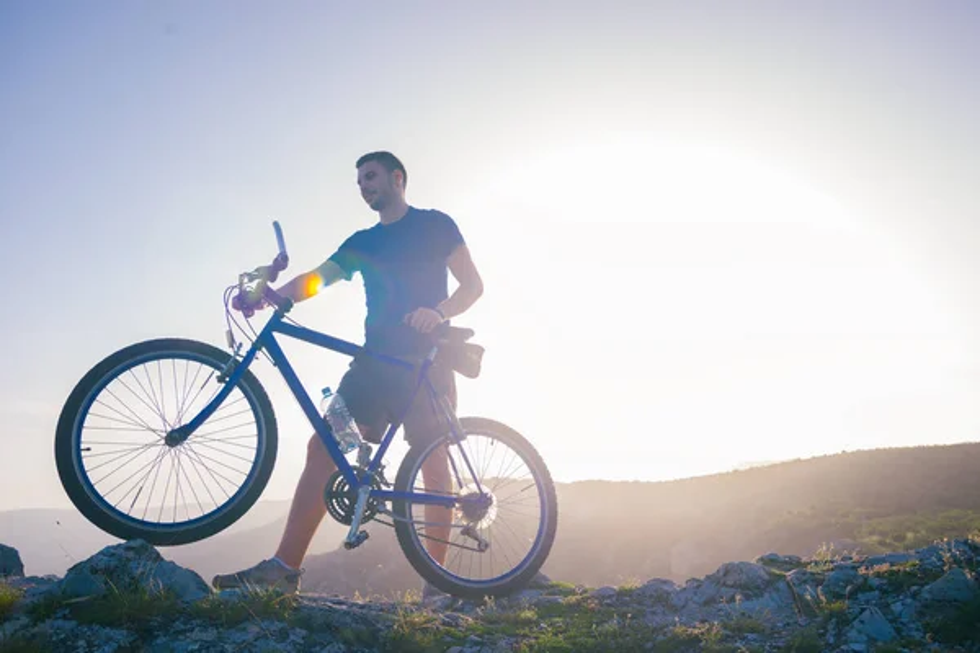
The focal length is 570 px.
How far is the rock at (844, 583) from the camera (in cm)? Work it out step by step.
Edges: (822, 582), (862, 582)
Actual size ≈ 31.2 cm
Size in the image = 862 - 822 = 40 px
Depth = focal length × actual size / size in the image = 570 × 31.2 / 40 = 444.6 cm
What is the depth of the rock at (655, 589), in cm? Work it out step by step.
Edges: (638, 590), (677, 589)
Actual size ≈ 34.6 cm
Size in the image = √((677 - 638)² + (590 - 589)²) = 39 px
Depth = focal length × actual size / size in the image = 570 × 34.6 / 39 = 505.7 cm
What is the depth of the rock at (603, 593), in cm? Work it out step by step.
Edges: (589, 595), (618, 590)
Actual size ≈ 26.0 cm
Size in the image = √((618 - 589)² + (595 - 590)²) = 29 px
Depth = focal length × actual size / size in the image = 570 × 26.0 / 29 = 511.0 cm
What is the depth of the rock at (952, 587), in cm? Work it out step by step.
Edges: (923, 588), (976, 588)
Actual size ≈ 37.3 cm
Size in the image = 976 - 923 = 53 px
Depth = focal length × actual size / size in the image = 570 × 37.3 / 53 = 401.2 cm
